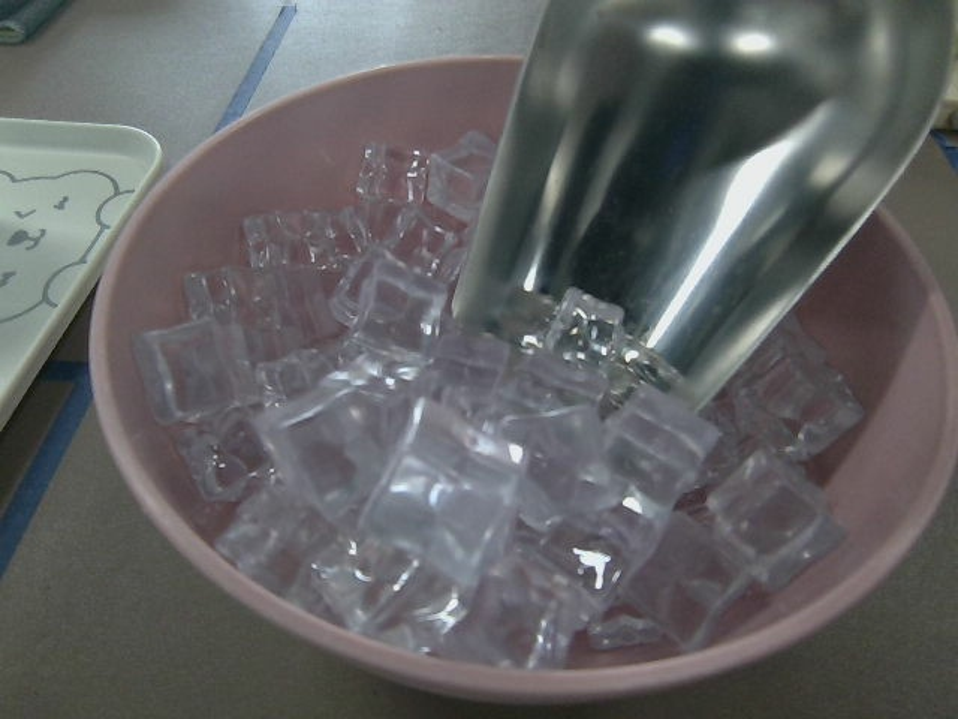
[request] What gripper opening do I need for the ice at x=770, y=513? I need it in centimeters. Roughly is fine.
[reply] 3 cm.
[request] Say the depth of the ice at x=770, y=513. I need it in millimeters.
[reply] 167 mm.
